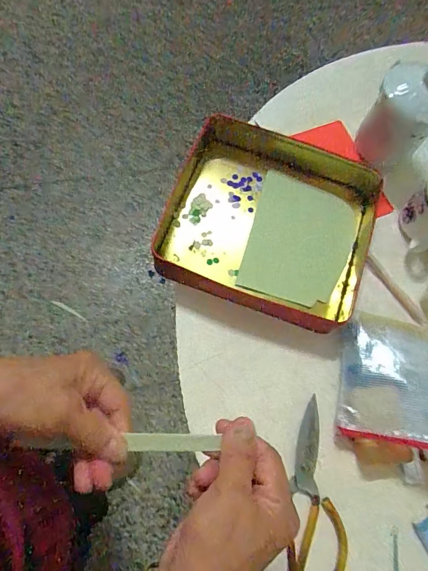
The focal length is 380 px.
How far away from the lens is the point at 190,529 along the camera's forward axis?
233mm

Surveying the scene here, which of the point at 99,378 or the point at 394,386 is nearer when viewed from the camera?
the point at 99,378

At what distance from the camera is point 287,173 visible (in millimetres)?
562

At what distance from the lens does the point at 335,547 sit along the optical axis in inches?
16.56

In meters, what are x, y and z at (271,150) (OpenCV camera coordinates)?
(0.083, -0.195, 0.546)

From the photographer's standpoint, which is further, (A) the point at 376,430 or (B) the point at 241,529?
(A) the point at 376,430

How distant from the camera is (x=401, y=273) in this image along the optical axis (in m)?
0.537

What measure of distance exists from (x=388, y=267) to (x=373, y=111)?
0.230 meters

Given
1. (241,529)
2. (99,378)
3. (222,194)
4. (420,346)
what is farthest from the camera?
(222,194)

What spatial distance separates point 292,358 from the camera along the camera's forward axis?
0.493 metres

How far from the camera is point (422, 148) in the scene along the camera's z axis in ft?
1.800

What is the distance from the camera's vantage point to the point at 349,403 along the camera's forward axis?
456 mm

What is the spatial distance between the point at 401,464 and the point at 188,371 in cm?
27.3

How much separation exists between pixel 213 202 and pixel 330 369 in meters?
0.278

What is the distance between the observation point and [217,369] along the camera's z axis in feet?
1.583

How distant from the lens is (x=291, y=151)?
21.36 inches

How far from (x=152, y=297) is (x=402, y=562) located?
16.23 inches

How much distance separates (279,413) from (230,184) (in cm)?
32.2

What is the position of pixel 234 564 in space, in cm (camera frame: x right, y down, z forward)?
(1.2, 16.4, 22.3)

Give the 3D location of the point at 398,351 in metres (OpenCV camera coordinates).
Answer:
(0.229, 0.081, 0.469)

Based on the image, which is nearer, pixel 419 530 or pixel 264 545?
pixel 264 545

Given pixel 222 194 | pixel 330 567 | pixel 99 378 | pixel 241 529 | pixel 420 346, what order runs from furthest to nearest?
pixel 222 194
pixel 420 346
pixel 330 567
pixel 99 378
pixel 241 529

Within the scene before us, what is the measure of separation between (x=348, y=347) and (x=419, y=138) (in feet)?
1.054
